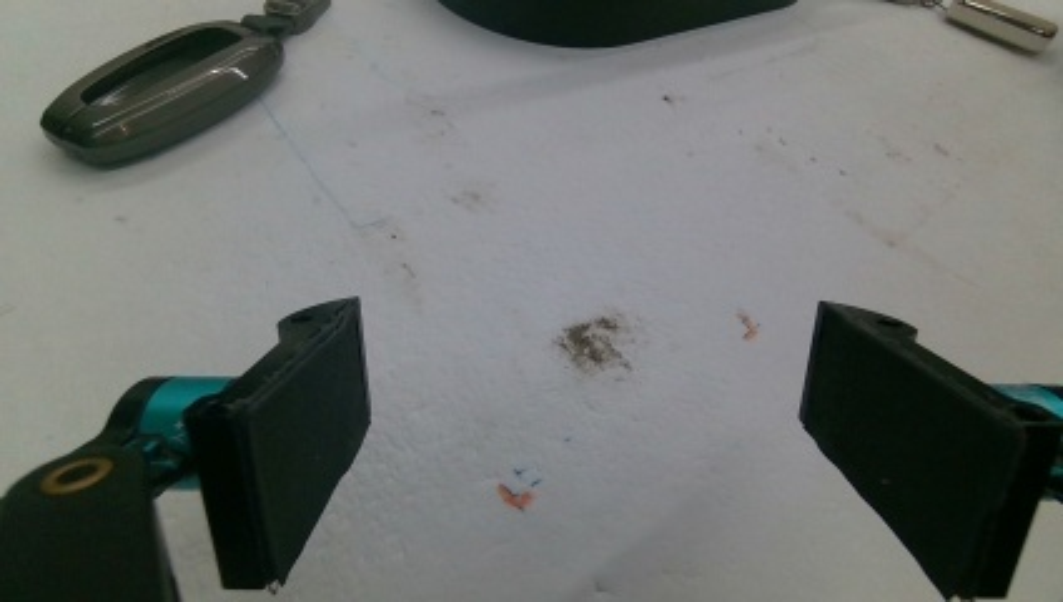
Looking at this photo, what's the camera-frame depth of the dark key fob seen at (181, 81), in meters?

Its depth is about 0.20 meters.

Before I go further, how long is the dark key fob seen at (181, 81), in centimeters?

About 9 centimeters, I think.

